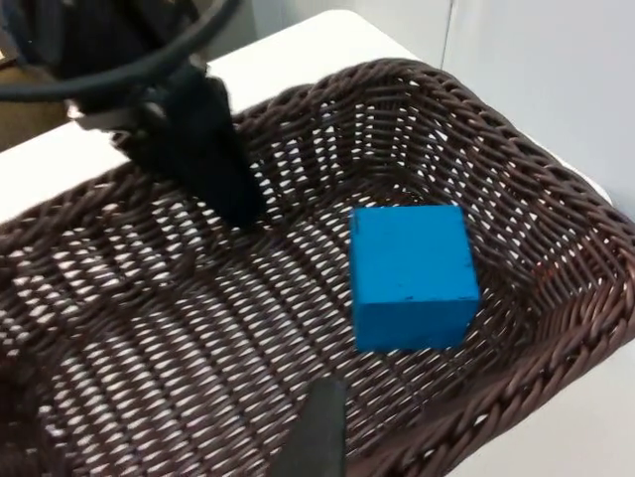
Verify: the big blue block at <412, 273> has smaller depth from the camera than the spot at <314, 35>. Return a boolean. True
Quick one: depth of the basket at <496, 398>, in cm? 21.6 centimeters
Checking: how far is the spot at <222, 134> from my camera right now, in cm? 26.3 centimeters
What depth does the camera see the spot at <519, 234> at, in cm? 31.3 centimeters
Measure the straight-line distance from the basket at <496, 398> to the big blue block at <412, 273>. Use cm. 5.7 centimeters
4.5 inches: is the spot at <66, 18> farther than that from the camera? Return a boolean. True
